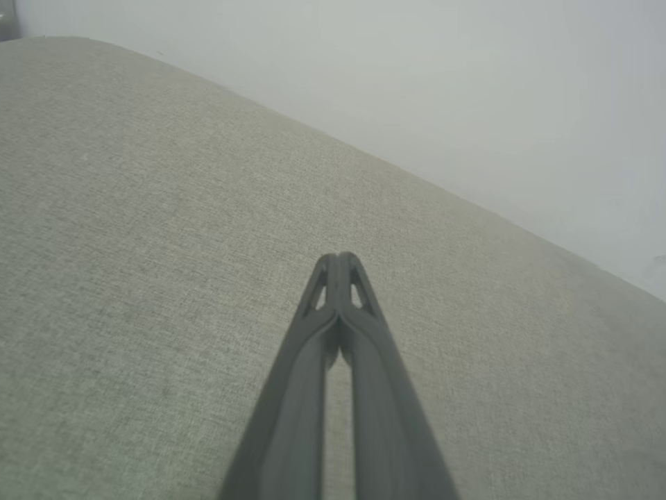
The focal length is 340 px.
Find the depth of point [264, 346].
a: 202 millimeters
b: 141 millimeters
a: 202 millimeters
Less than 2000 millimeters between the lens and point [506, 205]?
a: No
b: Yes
b: Yes
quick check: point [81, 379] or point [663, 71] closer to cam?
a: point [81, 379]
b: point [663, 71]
a: point [81, 379]
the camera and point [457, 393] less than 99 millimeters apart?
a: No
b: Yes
a: No
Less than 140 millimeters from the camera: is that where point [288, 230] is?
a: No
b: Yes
a: No
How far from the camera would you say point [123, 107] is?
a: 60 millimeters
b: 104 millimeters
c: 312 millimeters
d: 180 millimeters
c: 312 millimeters
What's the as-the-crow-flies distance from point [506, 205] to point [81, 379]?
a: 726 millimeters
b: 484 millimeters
a: 726 millimeters
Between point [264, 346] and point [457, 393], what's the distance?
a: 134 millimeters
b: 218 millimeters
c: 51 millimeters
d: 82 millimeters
a: 134 millimeters
